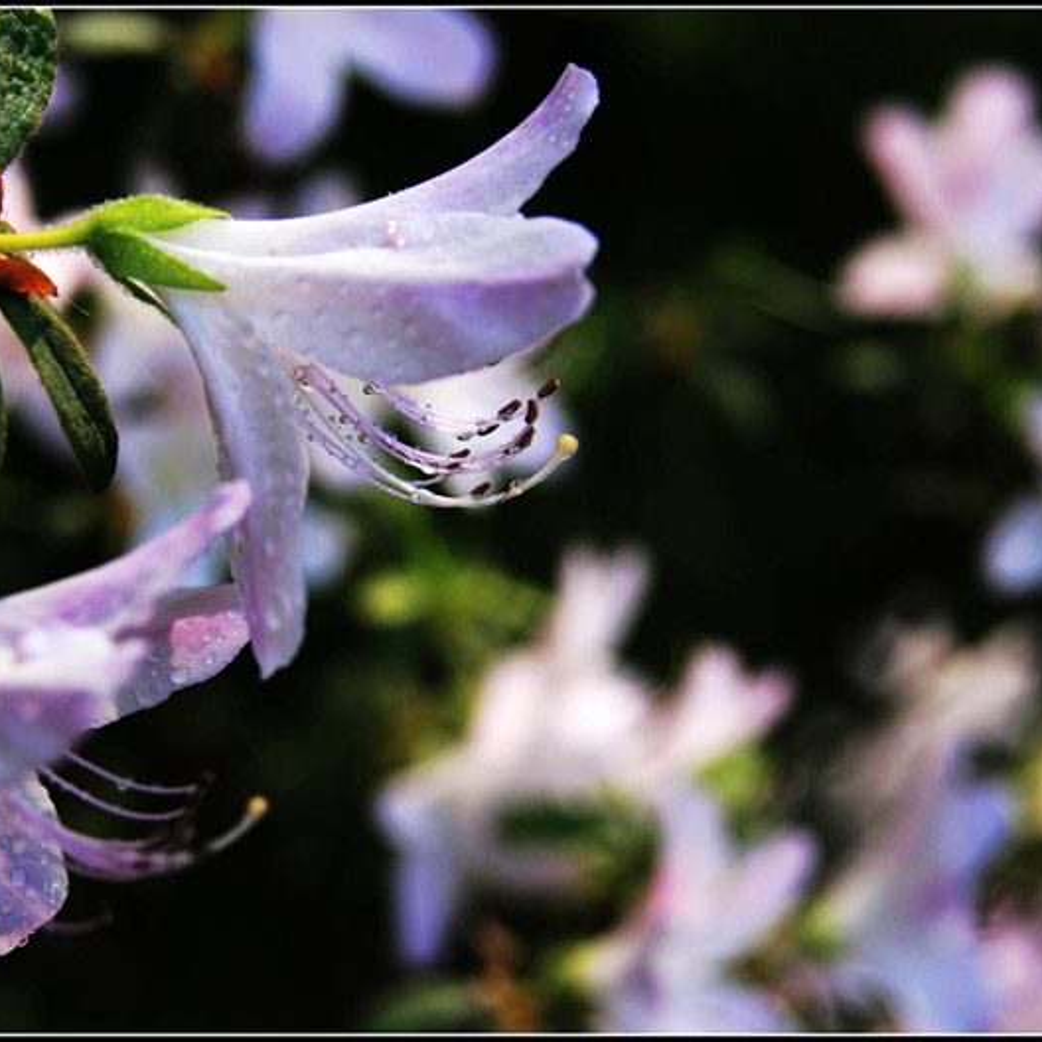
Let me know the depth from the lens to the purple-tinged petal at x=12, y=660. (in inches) approx. 8.6 in
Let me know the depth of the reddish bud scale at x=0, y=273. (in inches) approx. 8.9 in
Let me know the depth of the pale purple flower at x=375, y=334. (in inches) approx. 9.0 in
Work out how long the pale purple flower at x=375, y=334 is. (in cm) approx. 5.5 cm
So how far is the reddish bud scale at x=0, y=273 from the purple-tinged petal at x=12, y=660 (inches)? approx. 1.4 in
